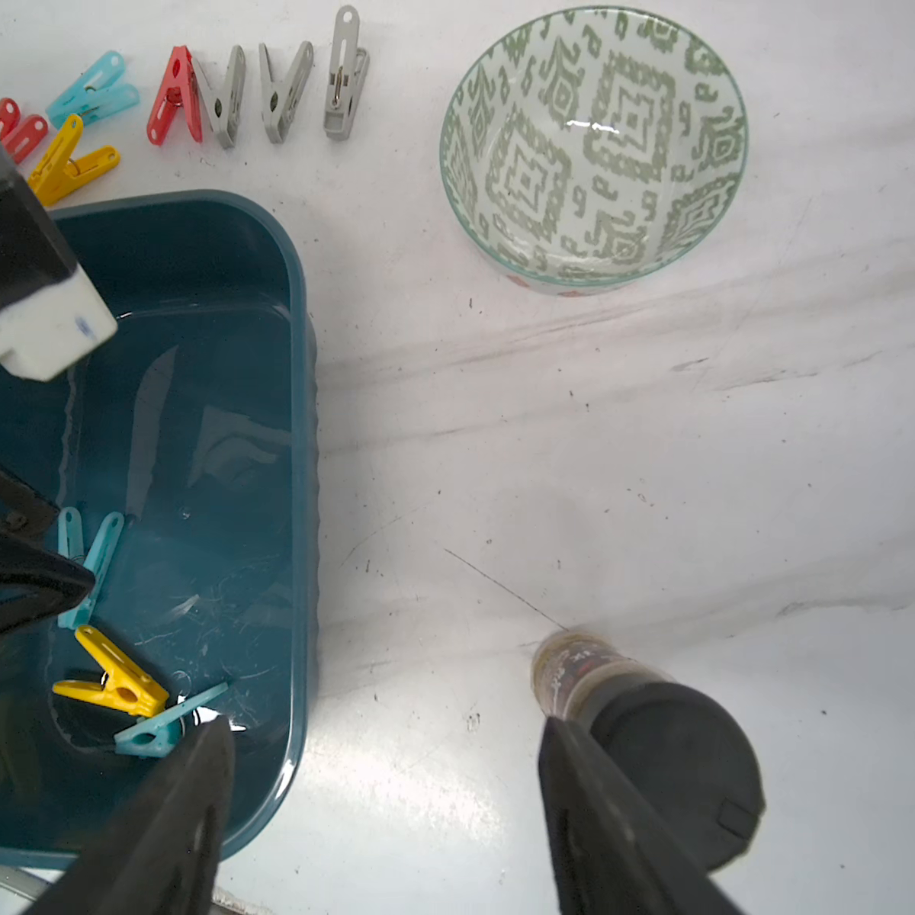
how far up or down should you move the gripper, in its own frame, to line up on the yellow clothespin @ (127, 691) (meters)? For the arm to point straight at the yellow clothespin @ (127, 691), its up/down shift in the end effector's frame is 0.117 meters down.
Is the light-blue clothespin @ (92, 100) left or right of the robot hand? Left, as far as I can tell.
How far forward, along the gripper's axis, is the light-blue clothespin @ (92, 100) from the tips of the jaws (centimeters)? The light-blue clothespin @ (92, 100) is 31.1 centimeters ahead.
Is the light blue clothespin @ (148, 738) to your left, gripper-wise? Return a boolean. true
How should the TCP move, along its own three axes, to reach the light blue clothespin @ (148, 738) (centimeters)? Go 11.5 centimeters to the left, 13.1 centimeters down and 9.8 centimeters forward.
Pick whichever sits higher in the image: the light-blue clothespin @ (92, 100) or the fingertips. In the image, the light-blue clothespin @ (92, 100) appears higher than the fingertips.
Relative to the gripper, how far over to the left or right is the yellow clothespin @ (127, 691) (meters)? Something like 0.127 meters to the left.
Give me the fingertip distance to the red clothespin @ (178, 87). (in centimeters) roughly 34.8 centimeters
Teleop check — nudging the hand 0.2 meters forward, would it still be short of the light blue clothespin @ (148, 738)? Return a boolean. false
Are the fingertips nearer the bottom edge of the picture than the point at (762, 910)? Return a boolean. False.
